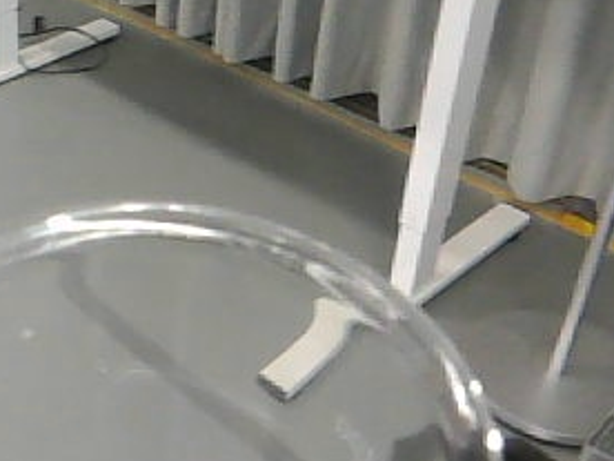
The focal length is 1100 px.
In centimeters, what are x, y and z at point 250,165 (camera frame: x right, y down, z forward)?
(-10.7, -12.1, 207.6)

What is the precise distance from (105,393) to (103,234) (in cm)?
4.6

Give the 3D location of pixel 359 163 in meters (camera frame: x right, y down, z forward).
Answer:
(0.096, -0.127, 2.125)

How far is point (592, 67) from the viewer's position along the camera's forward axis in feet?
6.286

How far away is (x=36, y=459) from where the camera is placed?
0.172 meters

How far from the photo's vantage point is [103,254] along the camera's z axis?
12.8cm

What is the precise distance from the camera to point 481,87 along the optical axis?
202.5 cm

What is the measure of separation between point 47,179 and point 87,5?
738 mm

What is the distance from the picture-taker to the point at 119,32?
2443 millimetres

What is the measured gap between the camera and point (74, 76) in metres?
2.287

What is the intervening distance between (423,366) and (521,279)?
179.6 centimetres

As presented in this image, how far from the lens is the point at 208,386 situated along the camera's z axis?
0.169 metres

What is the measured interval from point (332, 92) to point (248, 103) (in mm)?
176

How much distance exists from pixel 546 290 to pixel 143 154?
0.757 m

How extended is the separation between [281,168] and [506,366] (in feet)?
1.995

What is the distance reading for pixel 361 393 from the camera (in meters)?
0.126

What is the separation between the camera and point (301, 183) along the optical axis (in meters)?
2.046

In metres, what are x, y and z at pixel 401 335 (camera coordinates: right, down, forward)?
(0.010, 0.011, 0.119)
